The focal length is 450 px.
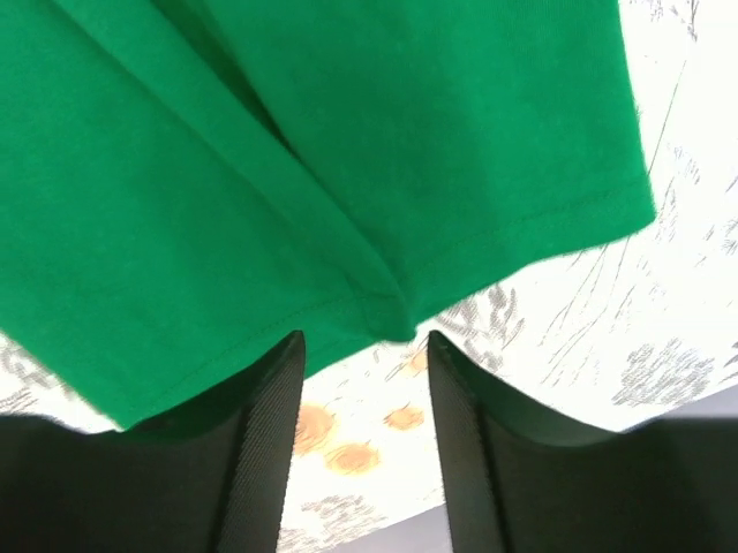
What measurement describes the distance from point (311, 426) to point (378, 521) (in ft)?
0.325

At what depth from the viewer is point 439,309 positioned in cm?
18.8

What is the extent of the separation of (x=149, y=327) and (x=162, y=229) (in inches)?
1.75

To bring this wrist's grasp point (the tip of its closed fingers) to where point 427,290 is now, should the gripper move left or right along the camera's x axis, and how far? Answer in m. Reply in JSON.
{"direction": "right", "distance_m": 0.024}

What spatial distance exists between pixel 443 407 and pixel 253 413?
0.172 feet

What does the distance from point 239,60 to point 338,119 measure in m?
0.033

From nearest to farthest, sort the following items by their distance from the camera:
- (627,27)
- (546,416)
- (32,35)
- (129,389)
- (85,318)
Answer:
(546,416) → (32,35) → (627,27) → (85,318) → (129,389)

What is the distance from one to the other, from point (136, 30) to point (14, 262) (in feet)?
0.312

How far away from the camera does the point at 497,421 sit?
7.7cm

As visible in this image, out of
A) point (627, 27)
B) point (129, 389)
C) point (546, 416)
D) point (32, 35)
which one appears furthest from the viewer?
point (129, 389)

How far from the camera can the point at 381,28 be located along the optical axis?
12.9 centimetres

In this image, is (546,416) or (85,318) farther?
(85,318)

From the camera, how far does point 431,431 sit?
0.238 meters

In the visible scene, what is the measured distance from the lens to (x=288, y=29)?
4.96 inches

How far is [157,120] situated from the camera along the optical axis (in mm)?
136

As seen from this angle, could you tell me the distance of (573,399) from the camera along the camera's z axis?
24.1 cm

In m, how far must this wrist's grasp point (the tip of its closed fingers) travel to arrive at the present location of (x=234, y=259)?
0.056

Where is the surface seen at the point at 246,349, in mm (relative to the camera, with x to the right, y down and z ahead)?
(-51, 28, 187)

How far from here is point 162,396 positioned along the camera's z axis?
196 millimetres

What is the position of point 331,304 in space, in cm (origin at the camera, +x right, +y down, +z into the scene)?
(-1.5, 0.9, 17.9)

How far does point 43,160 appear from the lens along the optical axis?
0.456ft

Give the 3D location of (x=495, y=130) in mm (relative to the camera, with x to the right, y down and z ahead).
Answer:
(42, -50, 150)

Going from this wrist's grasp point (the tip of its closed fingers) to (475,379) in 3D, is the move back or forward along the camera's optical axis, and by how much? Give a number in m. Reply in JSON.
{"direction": "back", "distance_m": 0.049}

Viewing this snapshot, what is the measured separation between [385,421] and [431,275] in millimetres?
93

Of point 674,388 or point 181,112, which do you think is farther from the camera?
point 674,388

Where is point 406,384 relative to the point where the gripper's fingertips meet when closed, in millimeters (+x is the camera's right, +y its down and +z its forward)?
(19, 30, 67)

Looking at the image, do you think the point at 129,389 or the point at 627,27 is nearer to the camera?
the point at 627,27
